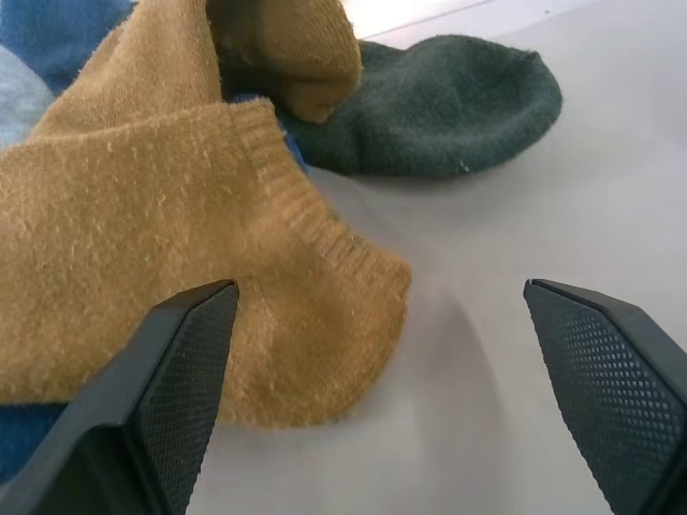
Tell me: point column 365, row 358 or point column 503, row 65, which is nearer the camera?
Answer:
point column 365, row 358
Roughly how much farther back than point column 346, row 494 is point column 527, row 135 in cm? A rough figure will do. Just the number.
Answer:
4
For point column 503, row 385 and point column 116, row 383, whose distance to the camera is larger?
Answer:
point column 503, row 385
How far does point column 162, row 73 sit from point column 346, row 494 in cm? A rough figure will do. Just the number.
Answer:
13
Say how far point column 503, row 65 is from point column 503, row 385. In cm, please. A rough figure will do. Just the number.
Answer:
12
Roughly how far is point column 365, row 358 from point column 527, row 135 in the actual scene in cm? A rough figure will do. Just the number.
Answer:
9
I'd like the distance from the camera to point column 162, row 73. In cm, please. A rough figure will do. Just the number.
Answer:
12
